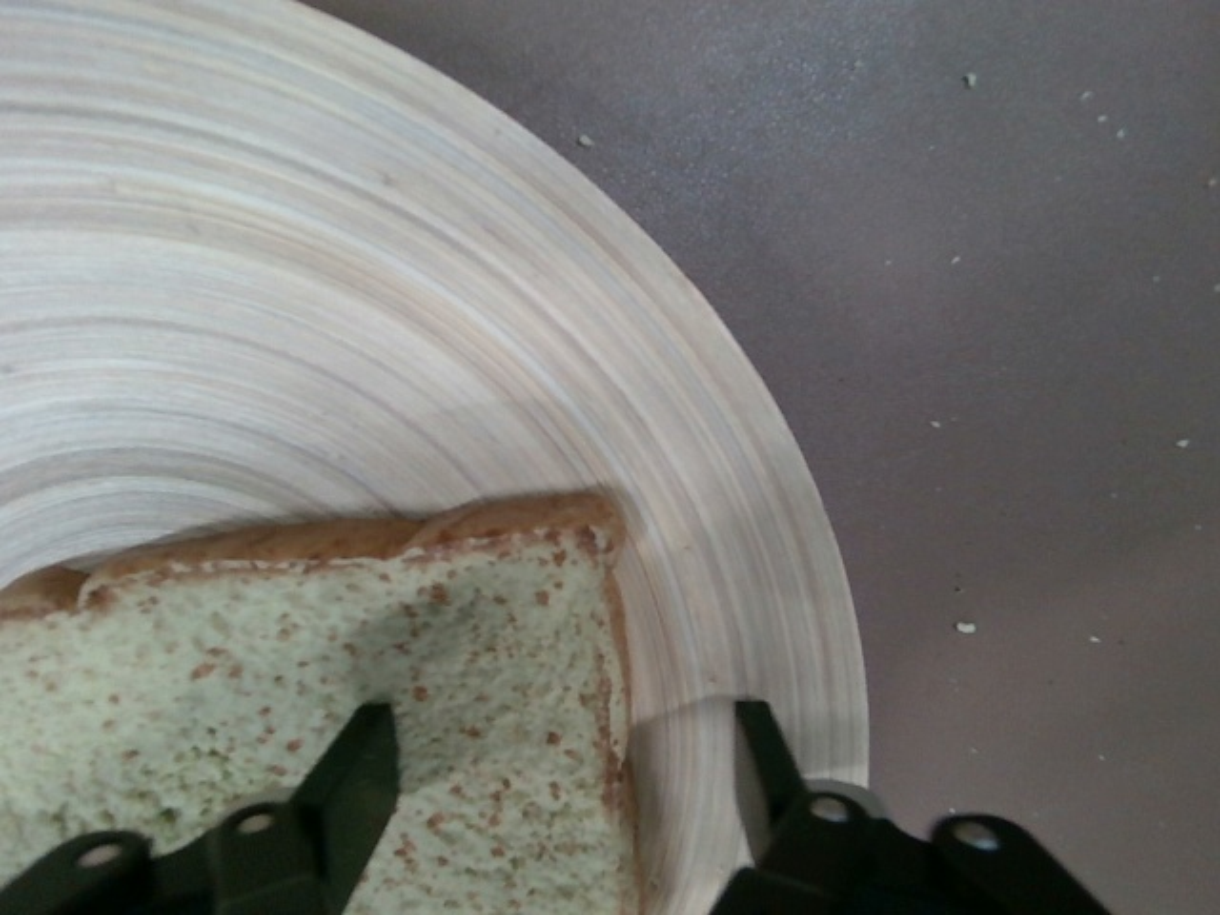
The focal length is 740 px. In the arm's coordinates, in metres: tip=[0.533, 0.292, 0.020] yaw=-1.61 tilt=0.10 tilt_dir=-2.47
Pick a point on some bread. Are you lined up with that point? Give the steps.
Bread: at (180, 681)
Where the gripper would land: (566, 729)
Offset right in the image ≈ -0.075 m
Offset up in the image ≈ 0.021 m
Image right, in the arm's axes = (cos(yaw), sin(yaw)) = (cos(-1.61), sin(-1.61)) = (-0.039, -0.999)
Image up, in the arm's axes = (-sin(yaw), cos(yaw)) = (0.999, -0.039)
Move = offset right × image right + offset up × image up = -0.075 × (-0.039, -0.999) + 0.021 × (0.999, -0.039) = (0.024, 0.074) m
Target = tip + move = (0.533, 0.292) + (0.024, 0.074) = (0.557, 0.366) m
Distance to move = √(0.024² + 0.074²) = 0.078 m
Lined up (within 0.02 m)? 0.078 ≥ 0.02, so no
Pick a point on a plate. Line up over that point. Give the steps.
Plate: at (307, 286)
Where the gripper would land: (566, 729)
Offset right in the image ≈ -0.043 m
Offset up in the image ≈ 0.095 m
Image right, in the arm's axes = (cos(yaw), sin(yaw)) = (cos(-1.61), sin(-1.61)) = (-0.039, -0.999)
Image up, in the arm's axes = (-sin(yaw), cos(yaw)) = (0.999, -0.039)
Move = offset right × image right + offset up × image up = -0.043 × (-0.039, -0.999) + 0.095 × (0.999, -0.039) = (0.097, 0.039) m
Target = tip + move = (0.533, 0.292) + (0.097, 0.039) = (0.630, 0.331) m
Distance to move = √(0.097² + 0.039²) = 0.105 m
Lined up already (within 0.02 m)? 0.105 ≥ 0.02, so no
